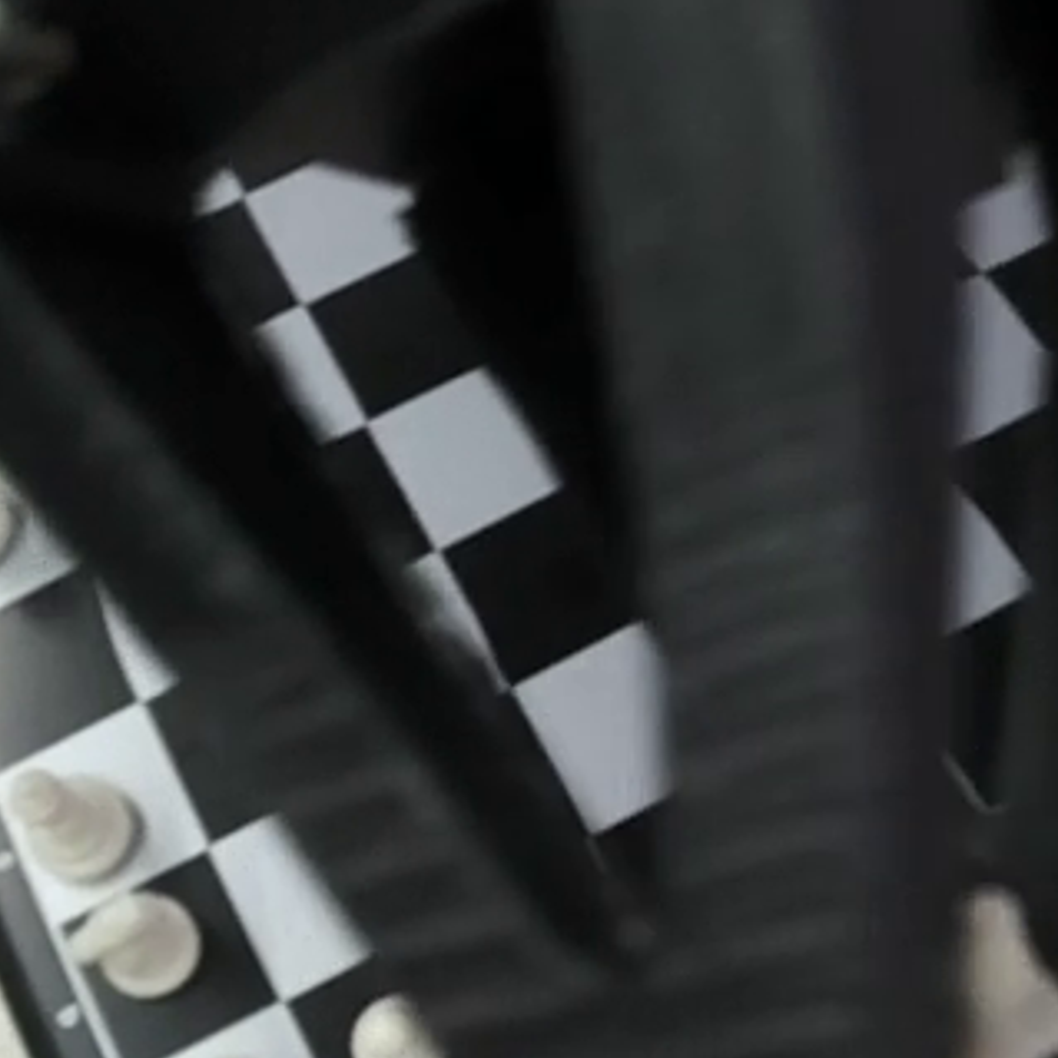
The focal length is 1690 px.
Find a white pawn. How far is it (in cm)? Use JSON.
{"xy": [137, 940], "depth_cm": 27.0}
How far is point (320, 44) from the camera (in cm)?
7.6
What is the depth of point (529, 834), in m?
0.07
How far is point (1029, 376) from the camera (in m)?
0.34
